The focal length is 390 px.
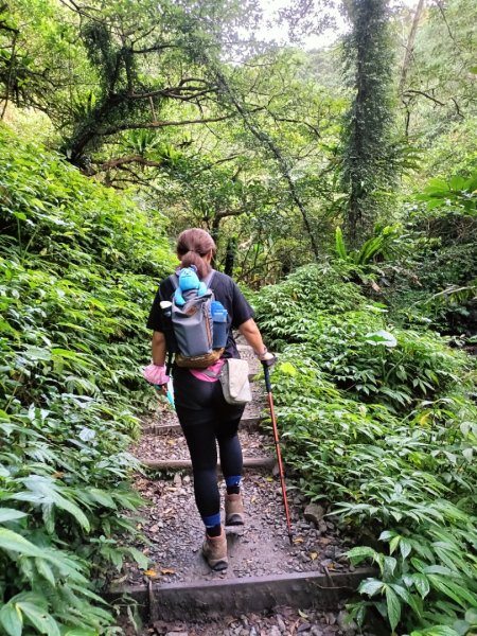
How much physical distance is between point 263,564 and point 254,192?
8805 millimetres

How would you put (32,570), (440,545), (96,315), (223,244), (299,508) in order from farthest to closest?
(223,244)
(96,315)
(299,508)
(440,545)
(32,570)

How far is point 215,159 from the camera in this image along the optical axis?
1108 centimetres

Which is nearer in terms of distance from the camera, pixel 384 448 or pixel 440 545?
pixel 440 545

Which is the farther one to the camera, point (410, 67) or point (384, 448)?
point (410, 67)

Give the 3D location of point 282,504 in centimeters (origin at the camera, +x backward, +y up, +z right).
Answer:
(-292, -140, 33)

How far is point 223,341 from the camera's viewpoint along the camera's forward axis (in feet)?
7.13

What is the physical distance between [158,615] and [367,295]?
676 cm

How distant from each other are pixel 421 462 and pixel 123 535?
2.02m

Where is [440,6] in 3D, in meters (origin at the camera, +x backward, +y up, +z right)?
(-8.62, 6.95, 4.51)

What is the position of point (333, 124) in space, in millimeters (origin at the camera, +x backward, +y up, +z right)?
(-8914, 4464, 2189)

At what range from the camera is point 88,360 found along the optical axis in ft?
10.3

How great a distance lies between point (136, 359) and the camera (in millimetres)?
4086

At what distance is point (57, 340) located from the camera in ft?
10.4

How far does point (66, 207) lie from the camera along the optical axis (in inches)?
216

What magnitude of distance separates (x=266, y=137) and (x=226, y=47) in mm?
1869

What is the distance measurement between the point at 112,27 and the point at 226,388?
323 inches

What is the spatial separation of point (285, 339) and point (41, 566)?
5051 millimetres

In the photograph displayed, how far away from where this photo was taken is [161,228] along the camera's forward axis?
843 cm

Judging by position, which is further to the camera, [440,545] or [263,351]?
[263,351]

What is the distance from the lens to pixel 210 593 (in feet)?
6.85

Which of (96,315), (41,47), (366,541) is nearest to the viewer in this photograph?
(366,541)

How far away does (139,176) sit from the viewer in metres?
10.7
